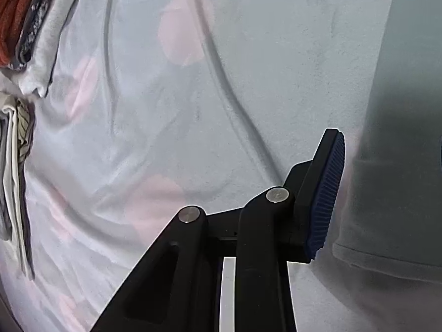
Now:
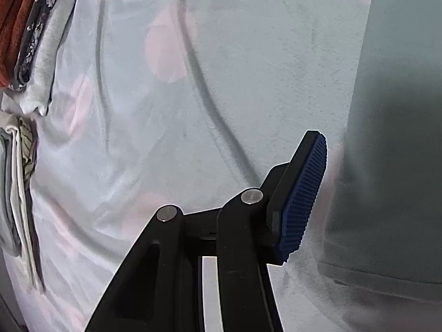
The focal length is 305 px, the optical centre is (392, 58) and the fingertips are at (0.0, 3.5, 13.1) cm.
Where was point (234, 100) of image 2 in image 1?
[254, 83]
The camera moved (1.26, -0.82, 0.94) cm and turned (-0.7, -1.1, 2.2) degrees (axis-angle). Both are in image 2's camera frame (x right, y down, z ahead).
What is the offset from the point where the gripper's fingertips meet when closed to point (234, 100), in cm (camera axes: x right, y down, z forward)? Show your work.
In image 1: (254, 83)
Lens distortion: too large to triangulate
Depth ≈ 15.9 cm
Right of the camera ≈ -9.2 cm
Down from the camera ≈ 2.4 cm
Offset = (right, down, depth) - fingertips = (-9.2, 2.4, 15.9) - (0.0, 3.5, 13.1) = (-9.2, -1.1, 2.8) cm
Between the fingers? no
